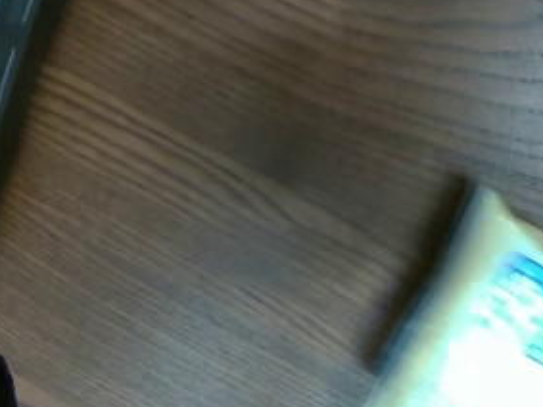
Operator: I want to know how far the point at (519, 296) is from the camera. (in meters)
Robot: 0.277 meters
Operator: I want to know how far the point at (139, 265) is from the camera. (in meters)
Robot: 0.319 meters
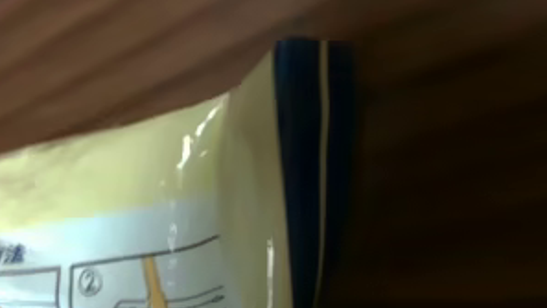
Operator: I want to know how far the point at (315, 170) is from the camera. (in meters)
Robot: 0.088 meters
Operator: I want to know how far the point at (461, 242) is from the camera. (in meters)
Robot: 0.087 meters
